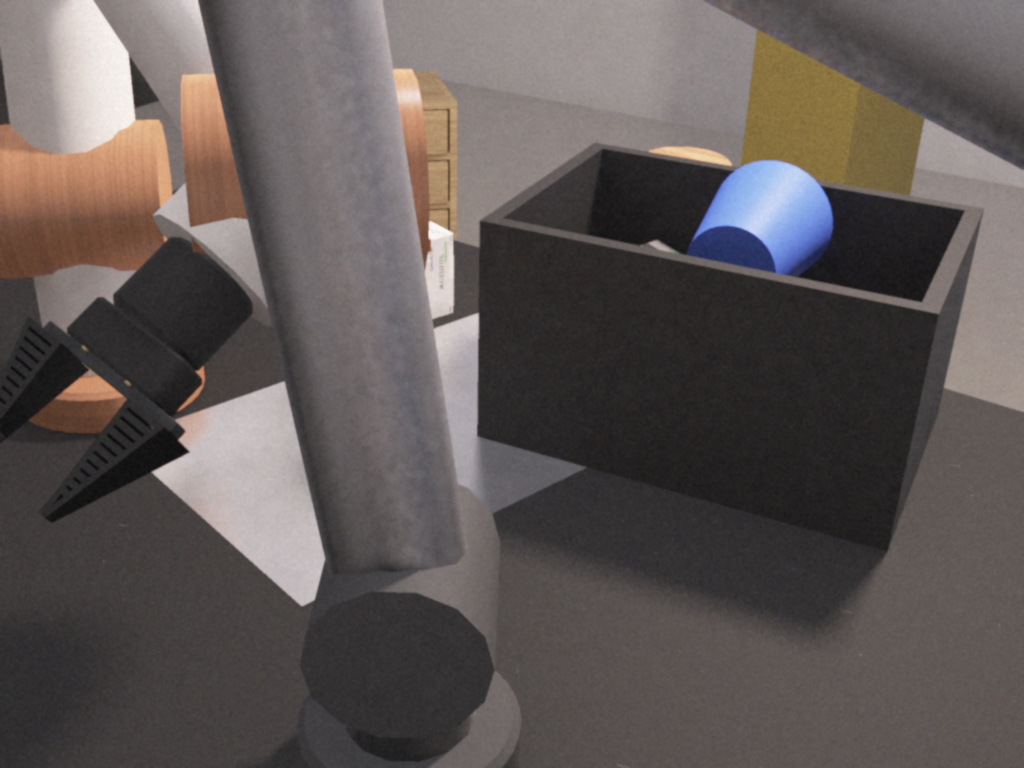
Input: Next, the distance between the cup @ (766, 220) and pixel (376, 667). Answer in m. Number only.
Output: 0.43
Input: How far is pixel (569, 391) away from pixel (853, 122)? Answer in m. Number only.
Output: 1.97
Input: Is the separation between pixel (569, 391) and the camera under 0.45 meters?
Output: Nope
